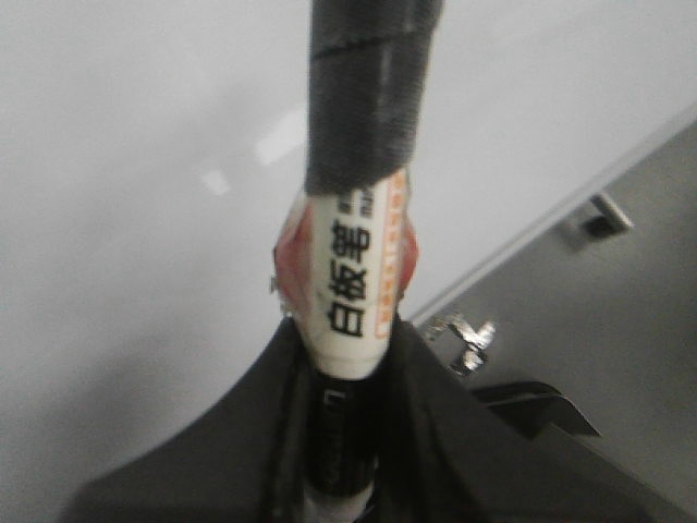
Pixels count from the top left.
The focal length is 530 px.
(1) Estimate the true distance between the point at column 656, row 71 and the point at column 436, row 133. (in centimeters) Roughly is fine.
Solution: ~20 cm
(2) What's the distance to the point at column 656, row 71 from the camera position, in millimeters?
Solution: I'd estimate 364 mm.
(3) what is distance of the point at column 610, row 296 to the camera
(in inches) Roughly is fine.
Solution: About 44 in.
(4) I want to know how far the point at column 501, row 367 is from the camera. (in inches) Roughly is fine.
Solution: Depth: 41 in.
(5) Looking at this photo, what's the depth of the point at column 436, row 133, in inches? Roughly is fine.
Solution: I'd estimate 11 in.
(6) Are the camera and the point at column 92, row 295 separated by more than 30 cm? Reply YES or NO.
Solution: NO
